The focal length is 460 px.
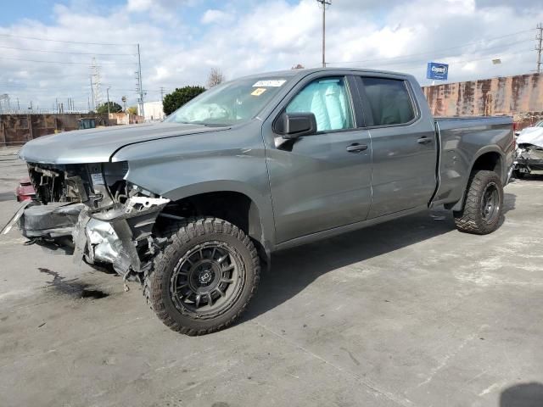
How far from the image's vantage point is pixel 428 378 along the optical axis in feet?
9.11

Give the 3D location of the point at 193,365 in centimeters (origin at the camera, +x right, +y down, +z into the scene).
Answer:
(-51, 106, 299)

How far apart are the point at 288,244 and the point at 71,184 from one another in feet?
5.76

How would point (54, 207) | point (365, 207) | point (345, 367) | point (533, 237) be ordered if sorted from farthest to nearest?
point (533, 237) > point (365, 207) > point (54, 207) > point (345, 367)

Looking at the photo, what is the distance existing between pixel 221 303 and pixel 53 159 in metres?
1.56

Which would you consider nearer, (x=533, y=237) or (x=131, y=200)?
(x=131, y=200)

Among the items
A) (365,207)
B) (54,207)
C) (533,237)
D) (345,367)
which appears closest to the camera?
(345,367)

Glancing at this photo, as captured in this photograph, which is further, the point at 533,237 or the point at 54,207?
the point at 533,237

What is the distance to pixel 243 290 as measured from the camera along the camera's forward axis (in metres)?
3.49

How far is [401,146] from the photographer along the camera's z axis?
4516 mm

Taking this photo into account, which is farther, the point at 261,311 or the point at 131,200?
the point at 261,311

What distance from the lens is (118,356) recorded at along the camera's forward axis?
3.13 m

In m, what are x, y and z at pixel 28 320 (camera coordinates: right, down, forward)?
(-1.98, 0.95, 3.73)

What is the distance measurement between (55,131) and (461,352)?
37.6m

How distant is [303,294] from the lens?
163 inches

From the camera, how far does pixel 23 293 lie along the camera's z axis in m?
4.29

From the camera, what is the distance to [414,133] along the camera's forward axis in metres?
4.69

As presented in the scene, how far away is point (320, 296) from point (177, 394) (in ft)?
5.64

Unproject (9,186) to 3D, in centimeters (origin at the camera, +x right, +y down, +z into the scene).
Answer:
(-668, -44, 1173)

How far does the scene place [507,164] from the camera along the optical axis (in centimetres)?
619

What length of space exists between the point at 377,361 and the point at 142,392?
4.84ft

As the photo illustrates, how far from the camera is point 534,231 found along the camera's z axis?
6.13 metres

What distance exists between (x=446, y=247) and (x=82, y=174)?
13.6 feet
